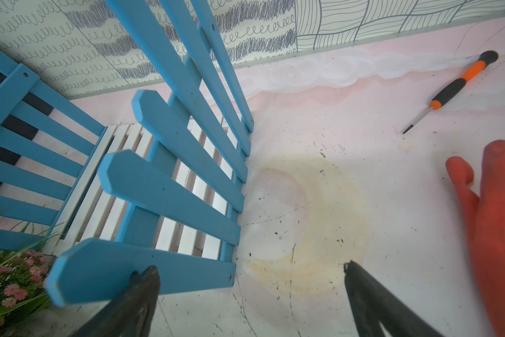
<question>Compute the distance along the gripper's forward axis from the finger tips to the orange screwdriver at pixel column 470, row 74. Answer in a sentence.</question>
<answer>The remaining forward travel before the fingers are even with the orange screwdriver at pixel column 470, row 74 is 18.4 cm.</answer>
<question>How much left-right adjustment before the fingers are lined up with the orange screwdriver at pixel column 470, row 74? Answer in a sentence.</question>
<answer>The lateral move that lines the hand up with the orange screwdriver at pixel column 470, row 74 is 25.8 cm to the right.</answer>
